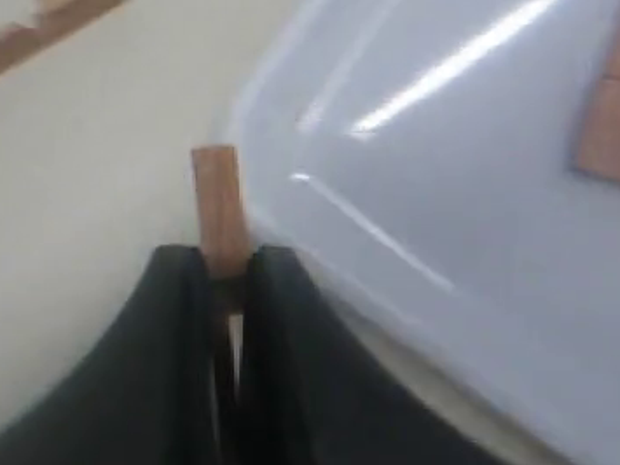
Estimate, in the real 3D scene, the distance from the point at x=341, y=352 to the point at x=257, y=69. about 5.7 inches
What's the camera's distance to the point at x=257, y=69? about 8.8 inches
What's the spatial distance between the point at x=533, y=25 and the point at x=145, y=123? about 4.1 inches
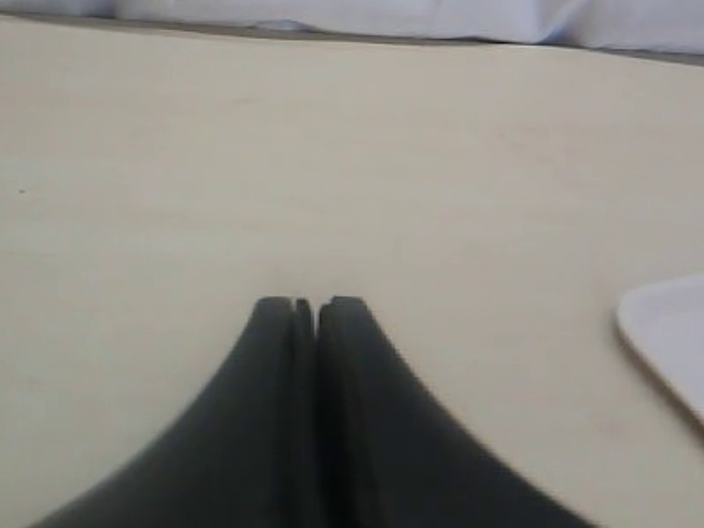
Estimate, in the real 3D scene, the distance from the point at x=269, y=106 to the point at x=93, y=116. about 4.5 inches
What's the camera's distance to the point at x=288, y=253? about 17.3 inches
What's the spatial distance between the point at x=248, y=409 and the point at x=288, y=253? about 14.0 inches
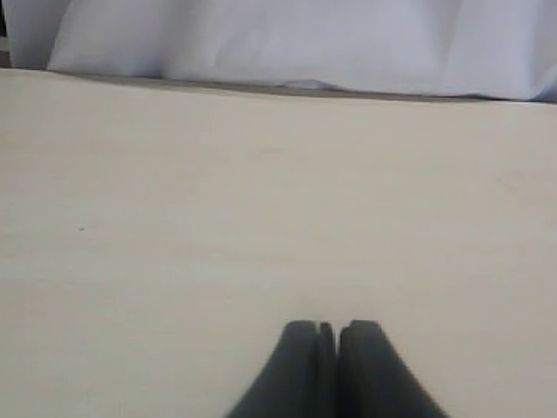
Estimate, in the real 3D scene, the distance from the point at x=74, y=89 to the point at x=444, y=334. about 15.8 inches
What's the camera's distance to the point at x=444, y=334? about 16.0 inches
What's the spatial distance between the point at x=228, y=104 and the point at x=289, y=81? about 2.5 inches
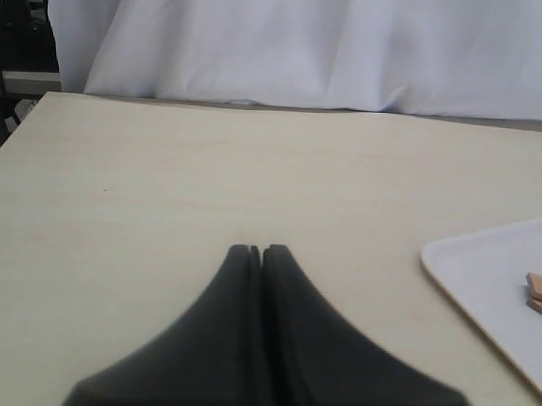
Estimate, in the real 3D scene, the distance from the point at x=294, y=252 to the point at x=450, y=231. about 6.5 inches
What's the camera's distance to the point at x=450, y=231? about 18.2 inches
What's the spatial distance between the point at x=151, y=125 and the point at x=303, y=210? about 9.8 inches
